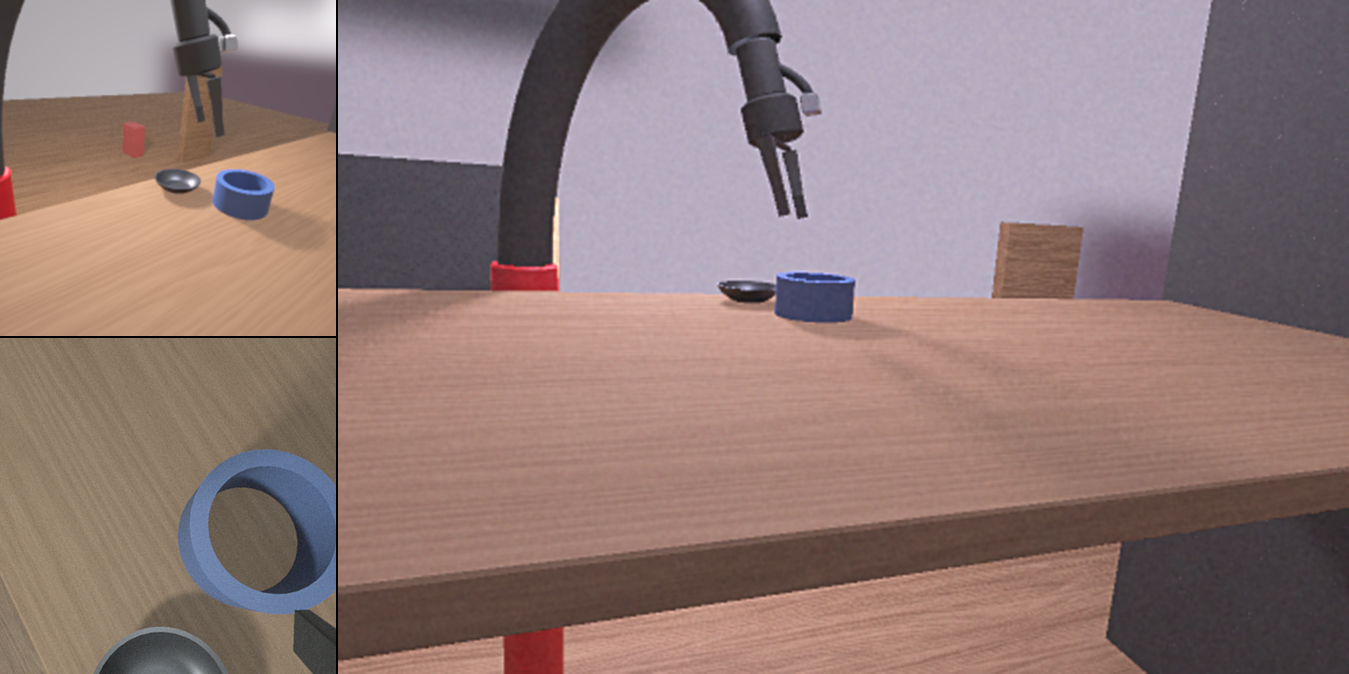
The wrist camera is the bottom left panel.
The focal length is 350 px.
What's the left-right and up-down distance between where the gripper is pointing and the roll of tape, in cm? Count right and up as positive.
(+11.0, +2.9)
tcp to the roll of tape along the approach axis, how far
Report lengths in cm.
11.3
